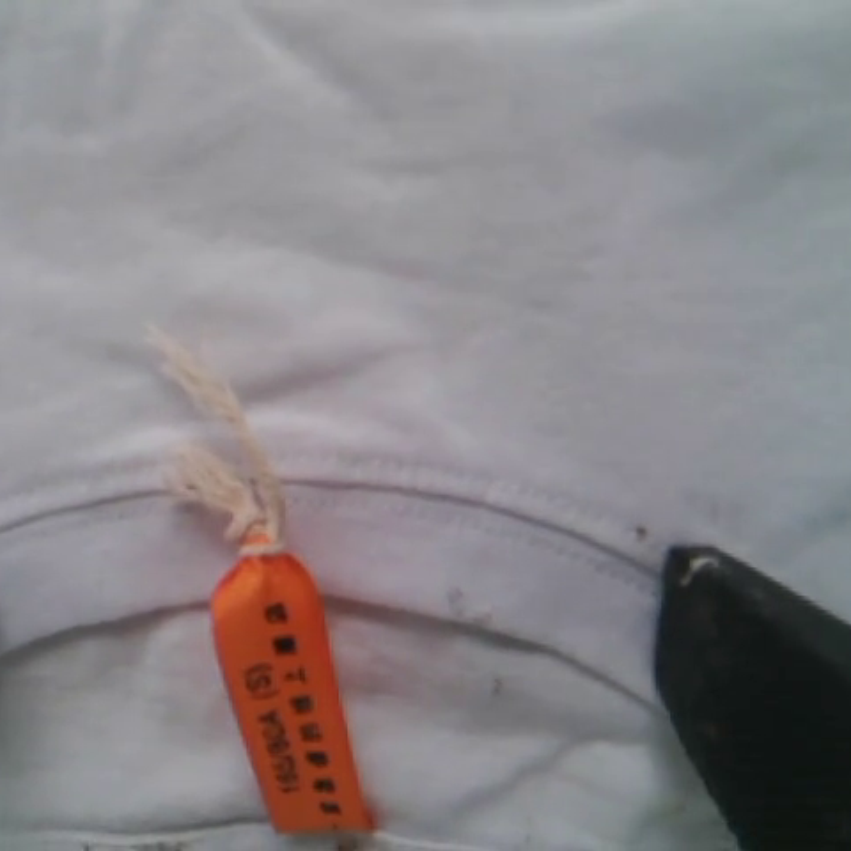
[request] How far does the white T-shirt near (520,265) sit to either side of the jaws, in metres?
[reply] 0.027 meters right.
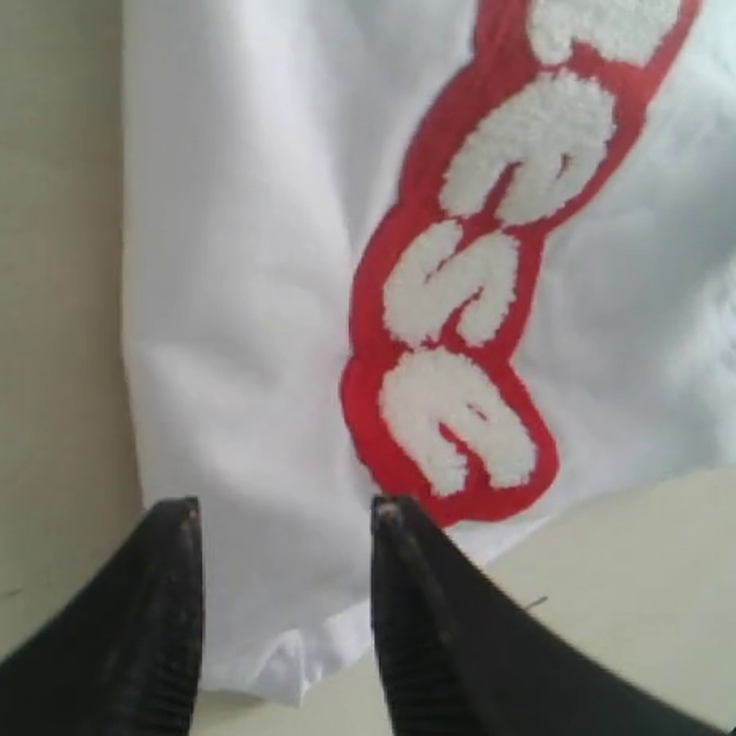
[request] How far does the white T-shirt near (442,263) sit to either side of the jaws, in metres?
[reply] 0.040 meters right.
